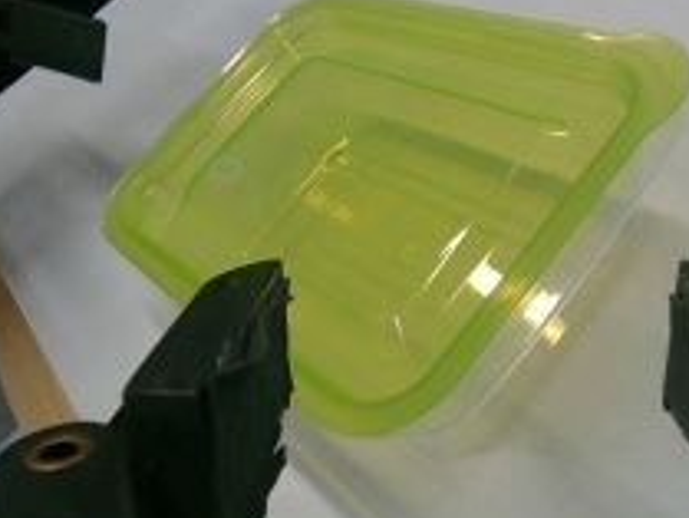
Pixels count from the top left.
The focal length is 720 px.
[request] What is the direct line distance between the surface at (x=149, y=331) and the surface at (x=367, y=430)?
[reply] 0.139 m
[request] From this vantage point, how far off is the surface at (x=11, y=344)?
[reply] 0.343 m
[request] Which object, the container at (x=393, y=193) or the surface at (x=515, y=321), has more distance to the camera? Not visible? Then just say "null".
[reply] The container at (x=393, y=193)
